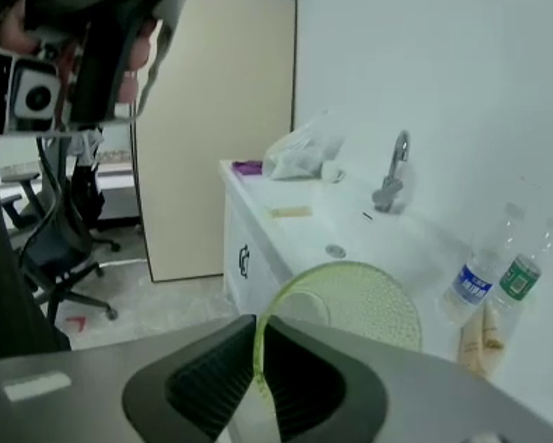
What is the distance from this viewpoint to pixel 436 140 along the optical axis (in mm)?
536

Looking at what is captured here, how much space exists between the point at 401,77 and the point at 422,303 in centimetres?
70.7

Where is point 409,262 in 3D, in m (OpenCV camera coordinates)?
(0.380, 0.120, 0.546)

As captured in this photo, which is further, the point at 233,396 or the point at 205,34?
the point at 205,34

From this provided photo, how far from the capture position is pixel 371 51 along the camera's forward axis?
2.149 ft

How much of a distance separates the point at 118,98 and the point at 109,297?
1449 mm

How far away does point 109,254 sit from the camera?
1361 millimetres

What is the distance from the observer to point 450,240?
1.724 feet

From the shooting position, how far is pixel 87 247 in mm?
831

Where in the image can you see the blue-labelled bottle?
(472, 278)

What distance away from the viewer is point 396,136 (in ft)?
2.138

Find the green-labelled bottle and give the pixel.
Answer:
(520, 272)

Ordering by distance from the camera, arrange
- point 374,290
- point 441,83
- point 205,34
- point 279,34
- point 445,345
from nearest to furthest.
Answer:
point 374,290 < point 445,345 < point 441,83 < point 205,34 < point 279,34

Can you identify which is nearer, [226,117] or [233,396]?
[233,396]

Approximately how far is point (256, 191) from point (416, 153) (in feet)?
1.921

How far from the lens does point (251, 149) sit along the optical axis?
118.8cm

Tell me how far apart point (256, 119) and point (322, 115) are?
1.592 ft

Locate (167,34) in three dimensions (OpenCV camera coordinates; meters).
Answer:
(-0.062, -0.108, 0.087)

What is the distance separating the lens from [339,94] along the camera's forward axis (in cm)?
85.5
